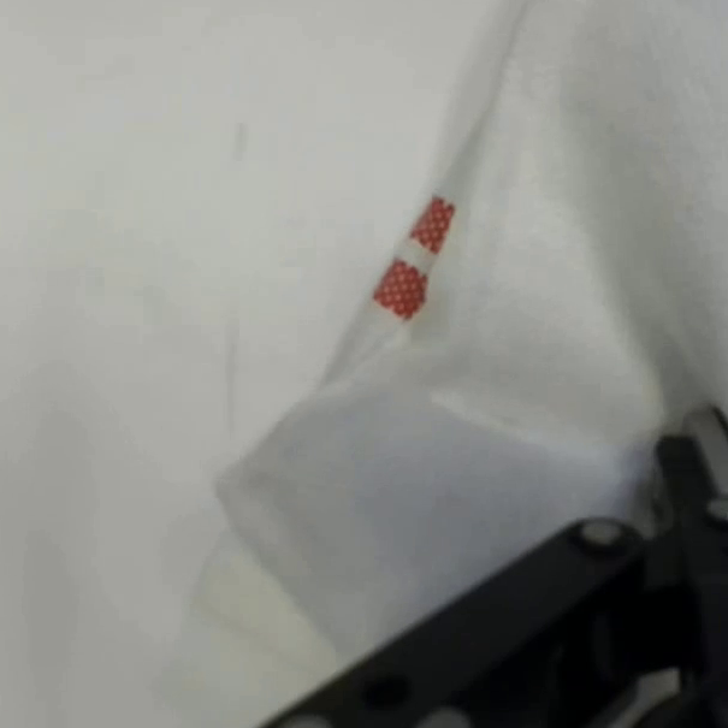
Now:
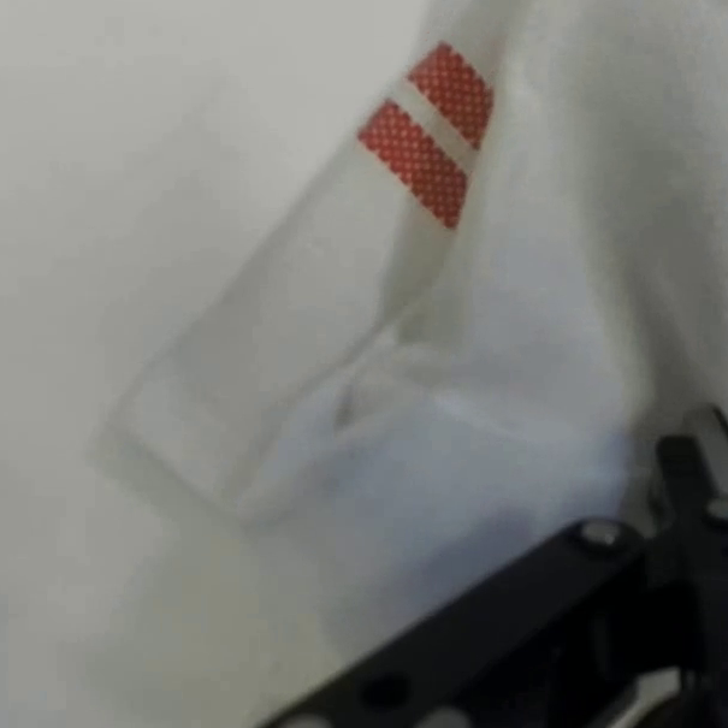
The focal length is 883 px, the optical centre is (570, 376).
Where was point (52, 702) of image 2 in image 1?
out of view
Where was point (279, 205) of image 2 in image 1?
out of view
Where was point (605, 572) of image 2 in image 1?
on the gripper
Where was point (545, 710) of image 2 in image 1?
on the gripper
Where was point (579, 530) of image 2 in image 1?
on the gripper
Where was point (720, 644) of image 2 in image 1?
on the gripper
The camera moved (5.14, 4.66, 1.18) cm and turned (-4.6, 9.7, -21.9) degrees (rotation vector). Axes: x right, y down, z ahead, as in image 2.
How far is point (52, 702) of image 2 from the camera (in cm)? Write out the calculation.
Match in image 1: out of view, so can't triangulate
Estimated depth ~ 17.2 cm
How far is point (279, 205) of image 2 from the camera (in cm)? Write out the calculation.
Match in image 1: out of view, so can't triangulate
Estimated depth ~ 17.0 cm
